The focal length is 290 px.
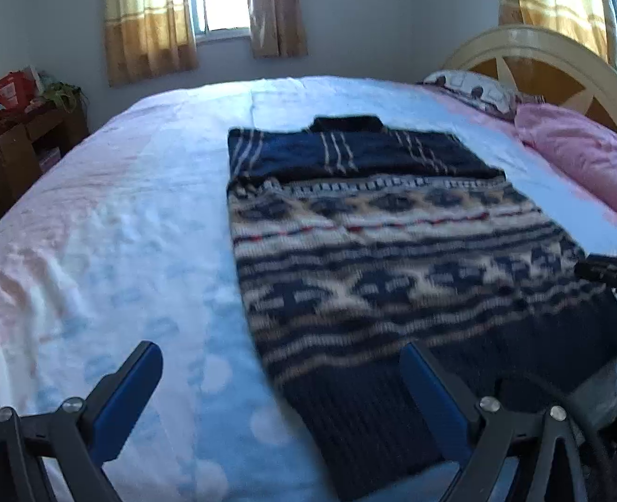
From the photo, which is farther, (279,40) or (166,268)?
(279,40)

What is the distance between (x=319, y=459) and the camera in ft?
0.42

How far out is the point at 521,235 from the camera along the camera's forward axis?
0.27 metres

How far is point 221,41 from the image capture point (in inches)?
61.42

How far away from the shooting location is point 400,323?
188 mm

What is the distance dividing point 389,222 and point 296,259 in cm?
11.2

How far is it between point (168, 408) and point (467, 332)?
209 millimetres

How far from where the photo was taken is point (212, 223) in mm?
291

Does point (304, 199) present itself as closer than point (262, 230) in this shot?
No

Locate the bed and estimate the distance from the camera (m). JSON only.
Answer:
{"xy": [99, 232], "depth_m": 0.279}

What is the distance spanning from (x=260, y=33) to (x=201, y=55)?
0.45m

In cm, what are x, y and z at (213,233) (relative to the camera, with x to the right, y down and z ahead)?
(-9.5, -1.8, 27.9)

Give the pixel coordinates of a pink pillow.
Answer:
[586, 162]

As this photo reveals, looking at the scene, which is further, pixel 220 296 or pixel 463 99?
pixel 463 99

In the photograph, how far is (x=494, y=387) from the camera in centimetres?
14.8

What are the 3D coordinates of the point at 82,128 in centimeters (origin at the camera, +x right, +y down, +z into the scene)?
(-169.0, -97.5, 154.3)

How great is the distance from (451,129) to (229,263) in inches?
26.46

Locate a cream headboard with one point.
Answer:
[559,54]

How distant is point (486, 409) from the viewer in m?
0.06

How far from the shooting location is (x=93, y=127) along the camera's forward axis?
1.65 metres
